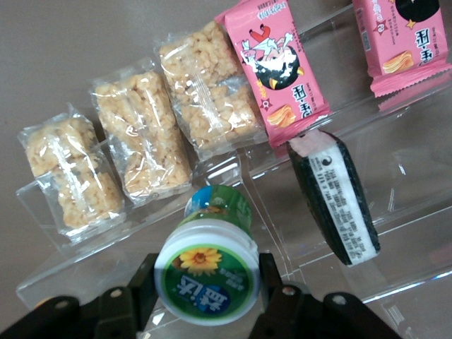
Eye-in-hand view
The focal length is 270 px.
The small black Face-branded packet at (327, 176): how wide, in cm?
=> ~3.2 cm.
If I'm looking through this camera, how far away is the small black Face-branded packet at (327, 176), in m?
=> ~0.149 m.
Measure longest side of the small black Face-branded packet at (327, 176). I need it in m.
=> ~0.088 m.
